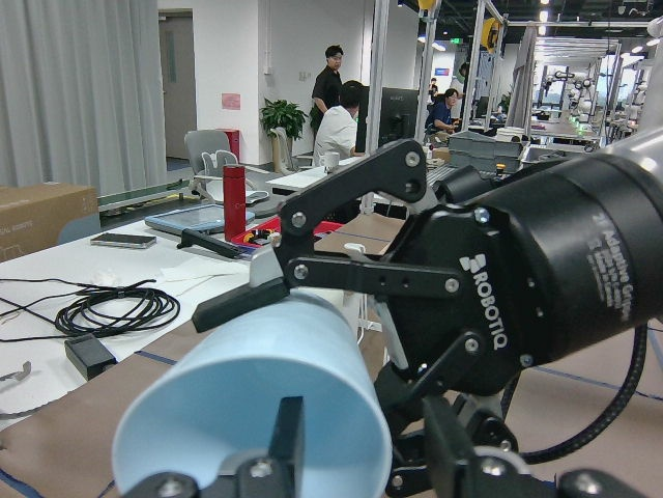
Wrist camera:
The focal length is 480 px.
Not the pixel distance, the real one: how far is the spot at pixel column 2, row 141 from the spot at pixel column 228, row 259?
114.7 inches

What's the z-distance of the spot at pixel column 525, row 319 from the camera?
7.3 inches

Let me know the depth of the spot at pixel column 39, row 473.
18.6 inches

